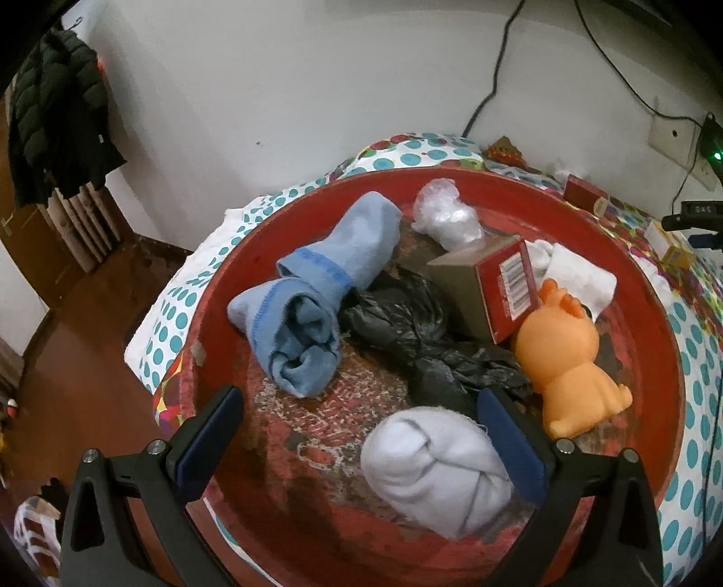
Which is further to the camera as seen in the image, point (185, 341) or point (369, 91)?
point (369, 91)

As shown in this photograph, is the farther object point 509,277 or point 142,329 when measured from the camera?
point 142,329

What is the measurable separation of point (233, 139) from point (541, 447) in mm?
758

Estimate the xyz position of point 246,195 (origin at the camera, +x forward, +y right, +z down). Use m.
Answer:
(0.685, -0.315, -0.309)

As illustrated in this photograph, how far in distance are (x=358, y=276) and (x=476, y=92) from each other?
354 millimetres

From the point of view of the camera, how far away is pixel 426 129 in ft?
1.205

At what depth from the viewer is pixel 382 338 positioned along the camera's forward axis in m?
0.137

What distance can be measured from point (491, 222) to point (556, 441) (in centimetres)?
21.9

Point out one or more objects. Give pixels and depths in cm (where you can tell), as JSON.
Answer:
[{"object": "black plastic bag", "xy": [420, 334], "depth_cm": 12.8}, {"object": "orange toy animal", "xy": [569, 357], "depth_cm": 9.8}, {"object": "rolled blue sock", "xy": [312, 293], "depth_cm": 12.5}, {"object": "worn red round tray", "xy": [650, 307]}, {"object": "dark jacket", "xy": [53, 118]}, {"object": "clear plastic wad", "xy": [447, 217]}]

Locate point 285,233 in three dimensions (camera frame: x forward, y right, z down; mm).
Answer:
(214, -60, -59)

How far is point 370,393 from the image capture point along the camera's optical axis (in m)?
0.147

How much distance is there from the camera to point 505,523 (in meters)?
0.072

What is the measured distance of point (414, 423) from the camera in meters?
0.093

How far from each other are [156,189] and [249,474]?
130.5 centimetres

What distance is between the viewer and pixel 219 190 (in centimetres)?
72.6

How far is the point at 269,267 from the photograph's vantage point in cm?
20.7

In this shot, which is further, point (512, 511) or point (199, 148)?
point (199, 148)

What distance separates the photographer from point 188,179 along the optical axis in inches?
29.43
